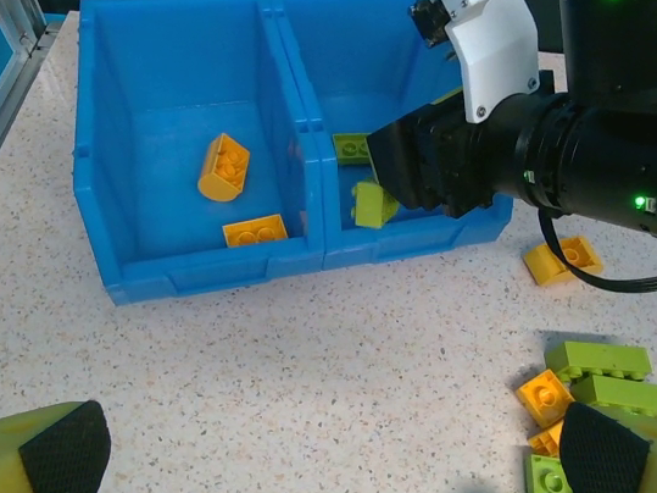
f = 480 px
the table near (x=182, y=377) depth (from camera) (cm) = 33.8
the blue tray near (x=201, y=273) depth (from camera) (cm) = 33.2
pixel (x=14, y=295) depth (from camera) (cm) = 35.9
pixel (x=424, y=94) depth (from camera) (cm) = 46.2
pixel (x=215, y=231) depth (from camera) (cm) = 40.4
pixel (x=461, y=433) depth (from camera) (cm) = 33.5
